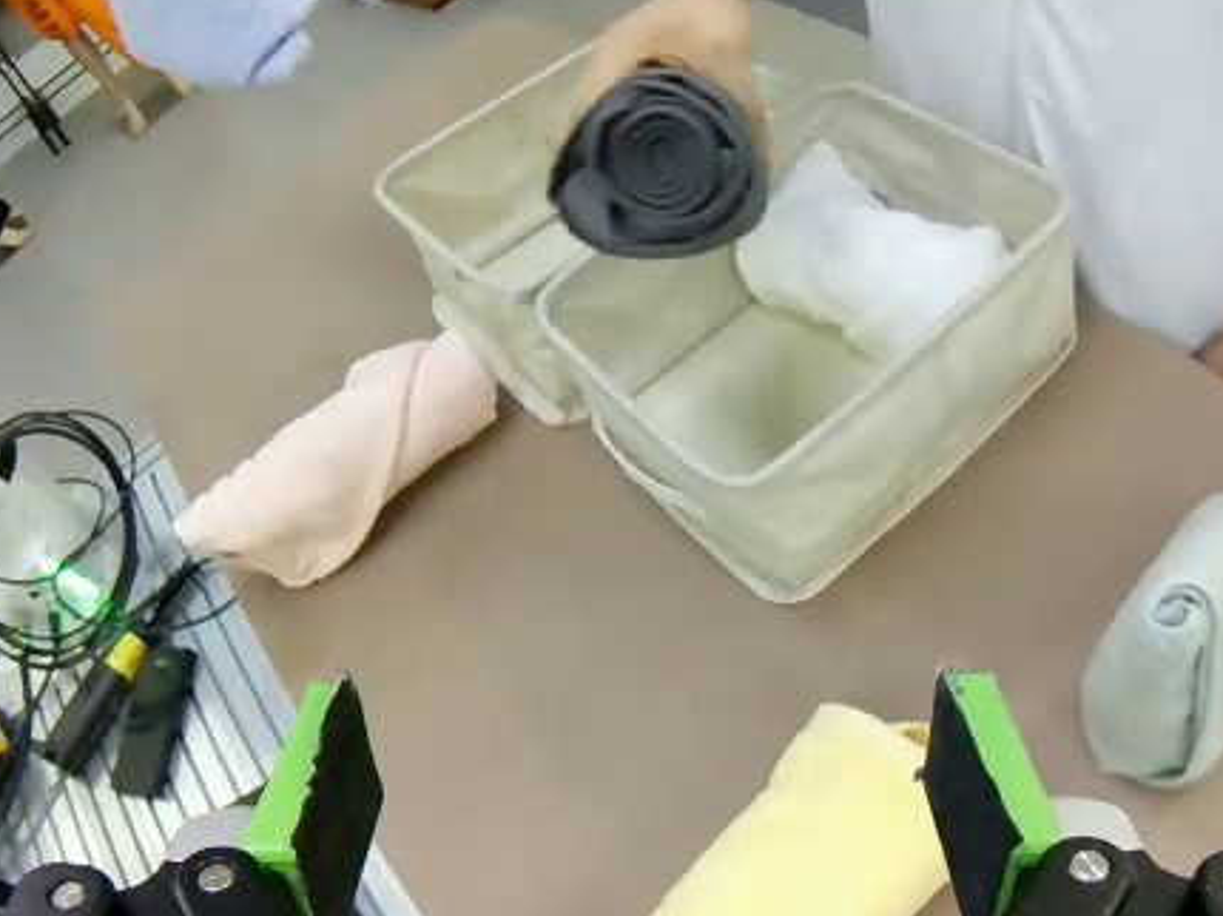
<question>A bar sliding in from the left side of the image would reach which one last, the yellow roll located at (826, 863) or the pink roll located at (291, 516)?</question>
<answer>The yellow roll.</answer>
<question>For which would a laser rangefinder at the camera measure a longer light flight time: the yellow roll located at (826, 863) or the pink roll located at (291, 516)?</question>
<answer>The pink roll.</answer>
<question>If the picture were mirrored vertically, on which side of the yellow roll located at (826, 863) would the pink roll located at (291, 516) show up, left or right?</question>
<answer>Left.</answer>
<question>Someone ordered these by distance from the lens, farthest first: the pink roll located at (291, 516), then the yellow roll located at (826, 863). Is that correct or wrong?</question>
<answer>Correct.</answer>
